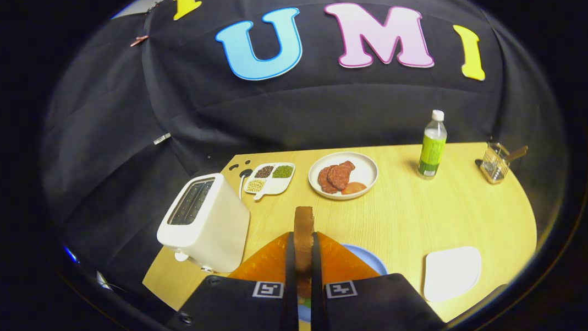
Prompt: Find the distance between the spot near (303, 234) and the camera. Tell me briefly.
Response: Roughly 12 cm from the viewpoint.

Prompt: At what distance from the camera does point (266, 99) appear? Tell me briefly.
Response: Looks like 65 cm.

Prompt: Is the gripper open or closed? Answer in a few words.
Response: Mostly closed, with a narrow gap

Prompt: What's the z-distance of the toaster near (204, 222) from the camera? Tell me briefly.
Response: I'd estimate 27 cm.

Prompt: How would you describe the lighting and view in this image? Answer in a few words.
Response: Well-lit table, fisheye view with dark edges

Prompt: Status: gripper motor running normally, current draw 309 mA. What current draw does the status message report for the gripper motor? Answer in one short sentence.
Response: The reported current draw is 309 mA.

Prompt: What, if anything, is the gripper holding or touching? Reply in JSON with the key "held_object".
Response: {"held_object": "thin brown item seen edge-on"}

